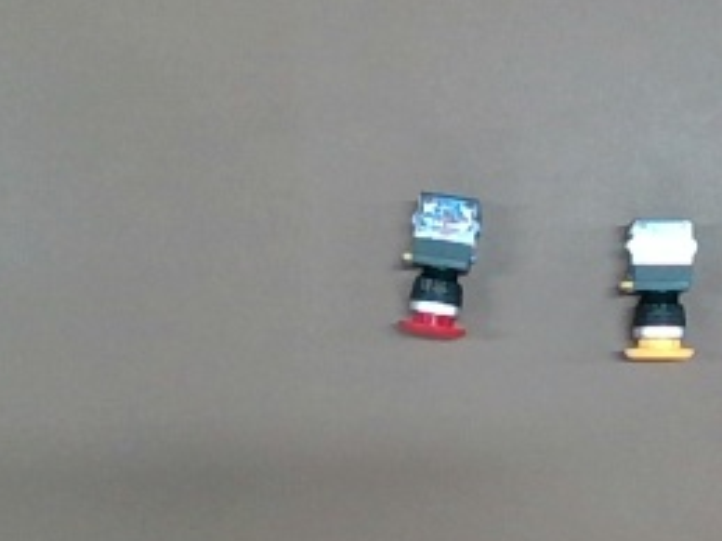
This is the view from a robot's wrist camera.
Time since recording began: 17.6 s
Work out how far the red-capped button at (439, 266) is from the camera's viewpoint. (Unit: cm) Digits only.
=> 60.4
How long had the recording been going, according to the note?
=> The recording had been going for 17.6 s.
For this image, determine the depth of the yellow-capped button at (662, 285). (Unit: cm) Digits only.
=> 58.6
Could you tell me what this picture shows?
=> Two push-button switches, one with a red cap and one with a yellow-orange cap, lie on their sides on a plain grey-brown surface.
Camera distance of pixel (202, 271)? (Unit: cm) Digits only.
=> 65.3
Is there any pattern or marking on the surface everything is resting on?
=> No, the surface looks plain, without any clear pattern or marking.
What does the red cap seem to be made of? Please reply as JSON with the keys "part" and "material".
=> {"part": "red cap", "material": "plastic"}
